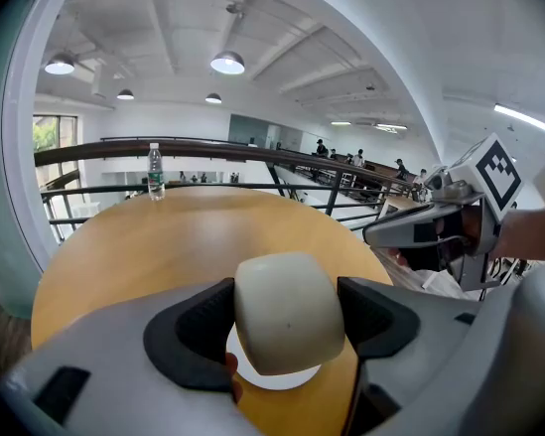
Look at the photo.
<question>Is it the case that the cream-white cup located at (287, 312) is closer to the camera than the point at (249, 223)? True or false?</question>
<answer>True.</answer>
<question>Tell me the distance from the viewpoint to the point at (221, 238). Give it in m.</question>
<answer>0.412 m.</answer>
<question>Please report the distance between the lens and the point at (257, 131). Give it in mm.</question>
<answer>6211 mm.</answer>
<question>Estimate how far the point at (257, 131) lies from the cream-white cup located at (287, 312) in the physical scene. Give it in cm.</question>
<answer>736.2 cm.</answer>
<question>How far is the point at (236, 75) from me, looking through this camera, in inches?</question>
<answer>166.4 in.</answer>
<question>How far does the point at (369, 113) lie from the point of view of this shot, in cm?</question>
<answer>426.8 cm.</answer>
